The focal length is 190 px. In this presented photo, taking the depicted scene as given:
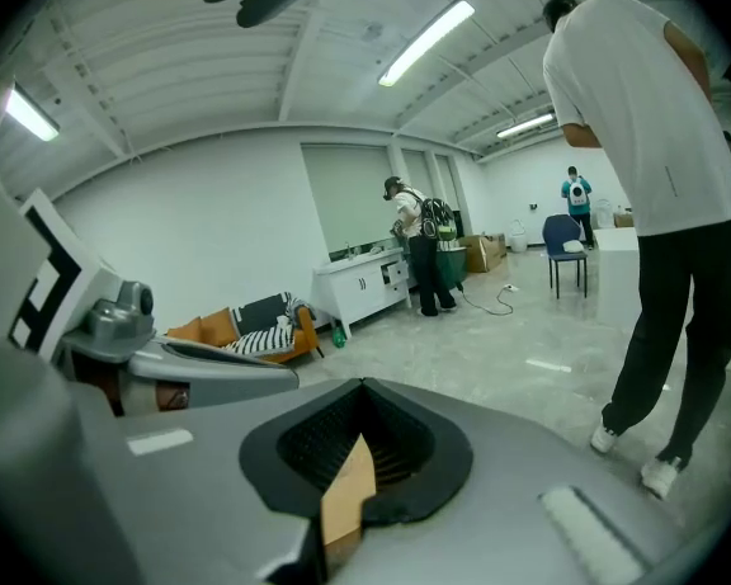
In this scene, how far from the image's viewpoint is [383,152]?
2.727m

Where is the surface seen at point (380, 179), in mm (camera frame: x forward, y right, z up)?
(2729, 230, 1777)

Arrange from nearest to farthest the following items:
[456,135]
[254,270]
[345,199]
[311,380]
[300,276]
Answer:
[311,380], [254,270], [300,276], [345,199], [456,135]

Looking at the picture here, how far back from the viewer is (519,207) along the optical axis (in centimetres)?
343.8

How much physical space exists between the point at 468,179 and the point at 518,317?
360.1 centimetres

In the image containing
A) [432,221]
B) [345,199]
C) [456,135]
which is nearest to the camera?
[432,221]

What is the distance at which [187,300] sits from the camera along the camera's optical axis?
1.571 m

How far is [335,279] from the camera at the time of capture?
1.884 m

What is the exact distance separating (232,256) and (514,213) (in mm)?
5425

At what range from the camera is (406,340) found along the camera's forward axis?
5.440 feet

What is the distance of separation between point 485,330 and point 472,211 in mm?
3306

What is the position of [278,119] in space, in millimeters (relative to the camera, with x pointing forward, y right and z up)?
(1600, -994, 1954)

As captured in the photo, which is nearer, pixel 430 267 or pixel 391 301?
pixel 430 267

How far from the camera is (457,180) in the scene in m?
3.467

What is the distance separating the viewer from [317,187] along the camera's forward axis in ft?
7.407

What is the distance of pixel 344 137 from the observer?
88.67 inches

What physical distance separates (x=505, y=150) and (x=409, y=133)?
238.3 centimetres

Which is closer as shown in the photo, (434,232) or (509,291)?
(434,232)

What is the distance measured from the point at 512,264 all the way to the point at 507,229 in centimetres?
163.9

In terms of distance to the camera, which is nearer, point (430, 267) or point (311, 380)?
point (311, 380)

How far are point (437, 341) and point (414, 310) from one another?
2.683 ft

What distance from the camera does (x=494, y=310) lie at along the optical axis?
5.486 feet

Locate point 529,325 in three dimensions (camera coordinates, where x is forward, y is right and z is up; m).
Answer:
(1.247, 1.313, -0.275)
